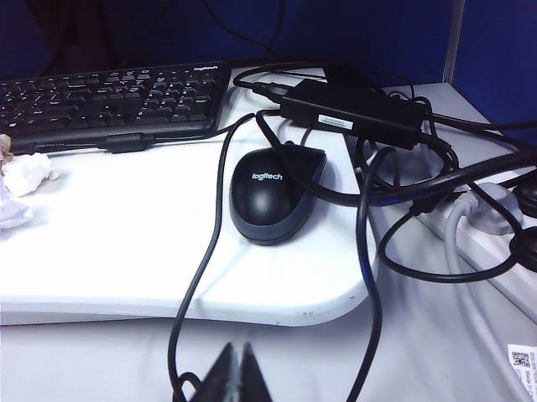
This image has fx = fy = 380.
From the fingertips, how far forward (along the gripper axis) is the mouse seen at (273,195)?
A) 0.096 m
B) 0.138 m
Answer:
B
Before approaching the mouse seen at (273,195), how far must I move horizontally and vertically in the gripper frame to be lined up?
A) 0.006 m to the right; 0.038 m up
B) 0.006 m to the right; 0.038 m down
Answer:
B
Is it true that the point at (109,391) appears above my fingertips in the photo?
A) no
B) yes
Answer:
A
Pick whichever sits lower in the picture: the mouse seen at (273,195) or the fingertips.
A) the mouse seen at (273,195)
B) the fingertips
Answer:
B
